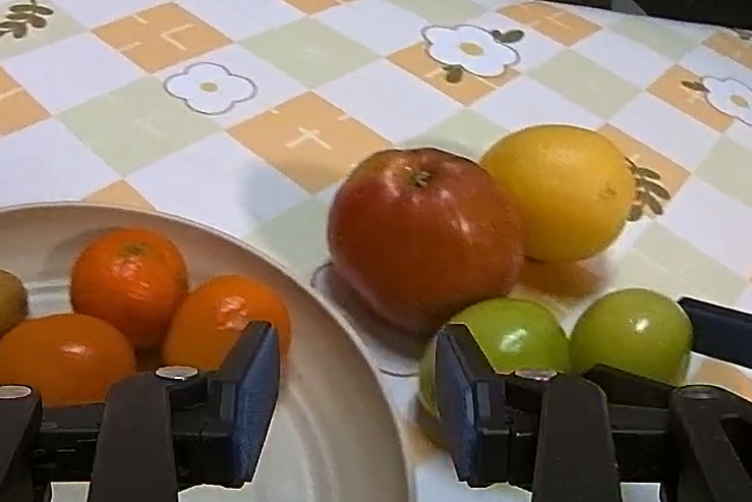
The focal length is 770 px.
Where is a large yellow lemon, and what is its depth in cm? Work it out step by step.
Position in the image: (569, 182)
Edge pixels: (536, 126), (599, 252)
Size in pixels = √((599 - 536)² + (252 - 126)²) = 141 px
Actual size ≈ 5.4 cm
Depth = focal length × actual size / size in pixels = 770 × 5.4 / 141 = 29.5 cm
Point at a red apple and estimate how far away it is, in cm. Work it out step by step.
Position in the image: (427, 237)
Edge pixels: (359, 294), (491, 178)
Size in pixels = √((491 - 359)² + (294 - 178)²) = 176 px
Actual size ≈ 5.9 cm
Depth = focal length × actual size / size in pixels = 770 × 5.9 / 176 = 25.8 cm
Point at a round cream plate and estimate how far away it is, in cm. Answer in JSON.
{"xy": [331, 481], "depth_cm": 21.2}
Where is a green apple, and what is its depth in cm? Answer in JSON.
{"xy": [636, 329], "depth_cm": 22.8}
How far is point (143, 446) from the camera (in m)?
0.08
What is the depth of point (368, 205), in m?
0.25
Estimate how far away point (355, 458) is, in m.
0.21
